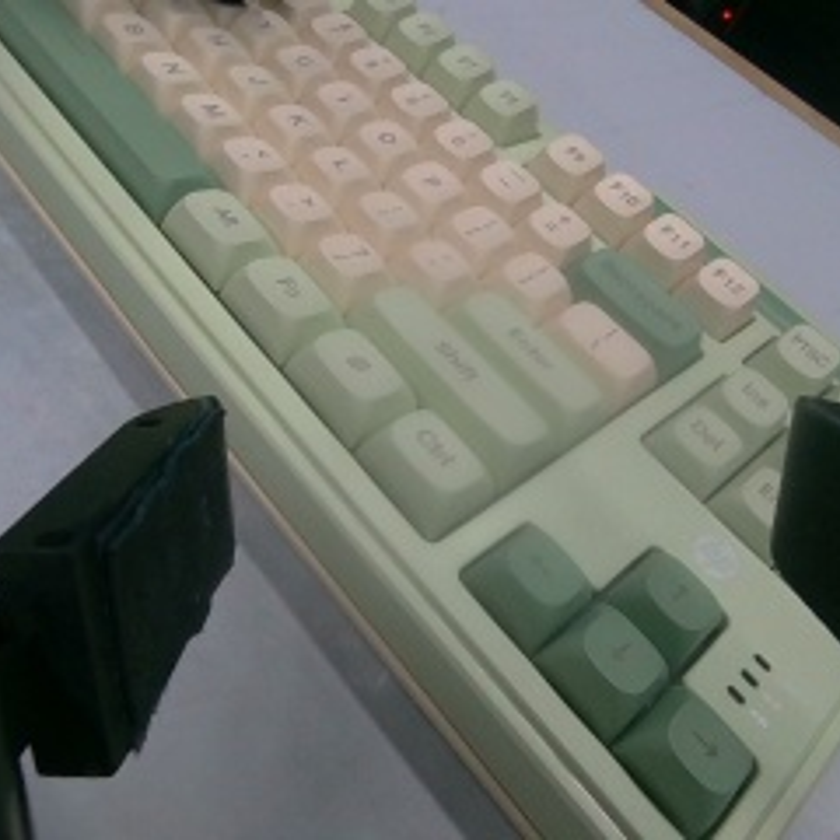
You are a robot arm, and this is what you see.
**If this photo were cut into a left photo and a right photo, which one, right or left, would the green space bar mostly be missing from?**
right

**With x set to the Ctrl key at pixel (414, 456)'s center column, would img[:, :x] contain the green space bar's center?**
yes

